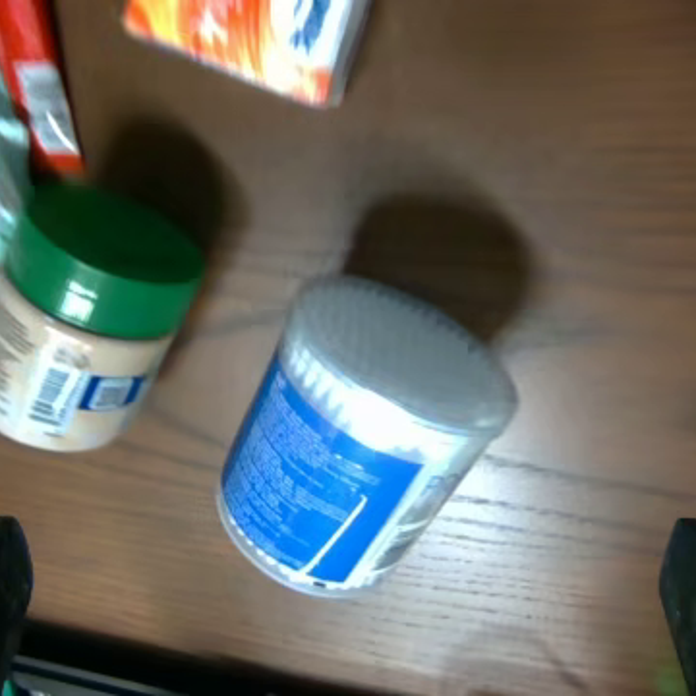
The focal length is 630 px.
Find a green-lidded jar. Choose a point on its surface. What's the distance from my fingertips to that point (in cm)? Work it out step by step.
Where the fingertips would meet: pixel (337, 575), depth ~ 9.5 cm
Green-lidded jar: pixel (93, 289), depth ~ 20.2 cm
Forward = object depth - fingertip depth = 20.2 - 9.5 = 10.7 cm
Right of the fingertips ~ -7.9 cm
Down from the fingertips ~ -5.3 cm
Distance = sqrt(forward**2 + right**2 + down**2) = sqrt(10.7**2 + (-7.9)**2 + (-5.3)**2) = 14.3 cm
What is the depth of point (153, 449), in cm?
29.9
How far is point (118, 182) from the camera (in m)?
0.256
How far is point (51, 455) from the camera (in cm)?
31.9
